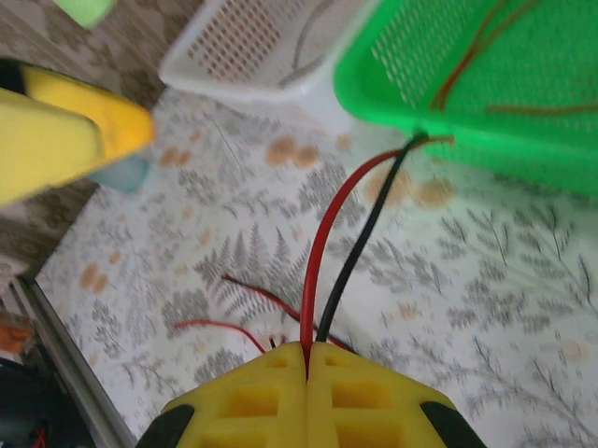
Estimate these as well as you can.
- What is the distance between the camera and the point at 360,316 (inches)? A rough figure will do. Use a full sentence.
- The camera sees the point at 360,316 at a depth of 11 inches.
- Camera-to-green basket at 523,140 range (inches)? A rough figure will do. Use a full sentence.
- The photo places the green basket at 523,140 at a depth of 7 inches.
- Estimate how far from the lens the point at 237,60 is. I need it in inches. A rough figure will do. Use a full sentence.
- From the viewpoint of this photo, the point at 237,60 is 19 inches away.
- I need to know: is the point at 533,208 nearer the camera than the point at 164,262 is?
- Yes.
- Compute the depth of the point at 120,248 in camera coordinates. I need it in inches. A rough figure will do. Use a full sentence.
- From the lens, the point at 120,248 is about 20 inches away.
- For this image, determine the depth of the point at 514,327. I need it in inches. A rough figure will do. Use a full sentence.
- The point at 514,327 sits 9 inches from the camera.
